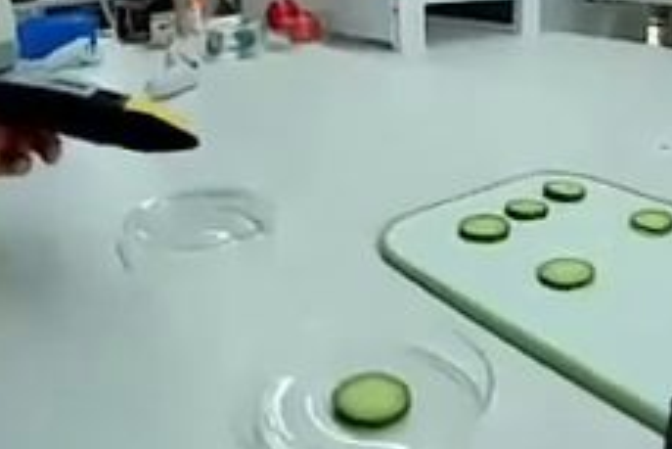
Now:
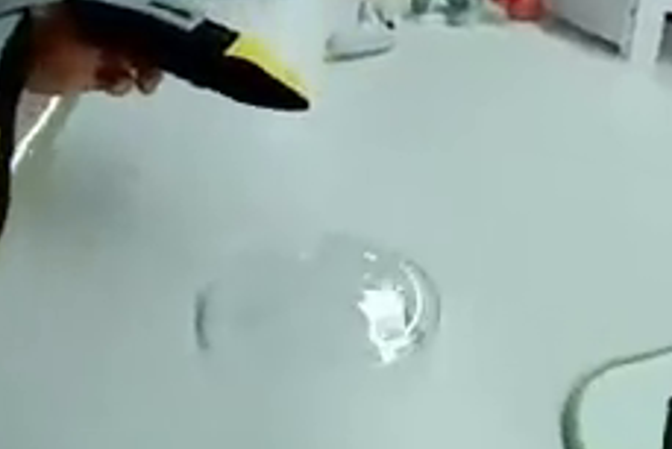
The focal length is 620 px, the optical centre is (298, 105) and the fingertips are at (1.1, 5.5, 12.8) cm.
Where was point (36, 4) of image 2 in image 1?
out of view
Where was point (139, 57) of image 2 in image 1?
[40, 131]
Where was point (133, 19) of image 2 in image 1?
[35, 95]
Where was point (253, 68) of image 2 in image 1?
[149, 119]
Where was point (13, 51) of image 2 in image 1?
out of view
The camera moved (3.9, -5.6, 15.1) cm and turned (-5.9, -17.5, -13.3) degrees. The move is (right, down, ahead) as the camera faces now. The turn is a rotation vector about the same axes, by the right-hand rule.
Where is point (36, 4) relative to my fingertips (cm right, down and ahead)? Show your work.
Match in image 1: out of view, so can't triangulate
Depth ≈ 29.2 cm
Right of the camera ≈ -13.3 cm
Down from the camera ≈ -5.1 cm
From the fingertips = (right, down, depth) − fingertips = (-13.3, -5.1, 29.2) − (1.1, 5.5, 12.8) = (-14.4, -10.6, 16.4) cm
Between the fingers? no
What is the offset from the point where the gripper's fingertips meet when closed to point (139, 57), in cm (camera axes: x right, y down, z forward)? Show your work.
Match in image 1: (40, 131)
Lens distortion: too large to triangulate
Depth ≈ 32.1 cm
Right of the camera ≈ -8.4 cm
Down from the camera ≈ -2.5 cm
From the fingertips = (right, down, depth) − fingertips = (-8.4, -2.5, 32.1) − (1.1, 5.5, 12.8) = (-9.5, -8.0, 19.3) cm
Between the fingers? no
